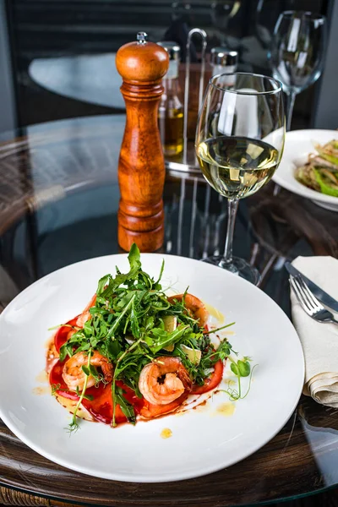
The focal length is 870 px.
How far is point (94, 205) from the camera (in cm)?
110.3
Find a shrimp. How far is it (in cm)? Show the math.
Location: (164, 380)
Endpoints: (141, 392), (185, 369)
Apparent size = sqrt((185 - 141)**2 + (392 - 369)**2) = 50 px
Physical size ~ 4.4 cm
Depth = focal length * physical size / apparent size = 870 * 4.4 / 50 = 76.6 cm
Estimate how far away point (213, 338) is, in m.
0.861
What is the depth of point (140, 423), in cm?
76.8
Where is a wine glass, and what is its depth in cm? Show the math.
Location: (239, 145)
Endpoints: (232, 272), (244, 73)
Apparent size = sqrt((244 - 232)**2 + (272 - 73)**2) = 199 px
Physical size ~ 22.0 cm
Depth = focal length * physical size / apparent size = 870 * 22.0 / 199 = 96.2 cm
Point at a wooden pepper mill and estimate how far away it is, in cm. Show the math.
Location: (141, 145)
Endpoints: (141, 32), (141, 250)
Apparent size = 250 - 32 = 218 px
Physical size ~ 24.8 cm
Depth = focal length * physical size / apparent size = 870 * 24.8 / 218 = 99.0 cm
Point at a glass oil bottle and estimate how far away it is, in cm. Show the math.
Location: (171, 105)
Endpoints: (170, 41), (171, 155)
Apparent size = sqrt((171 - 170)**2 + (155 - 41)**2) = 114 px
Physical size ~ 15.5 cm
Depth = focal length * physical size / apparent size = 870 * 15.5 / 114 = 118.3 cm
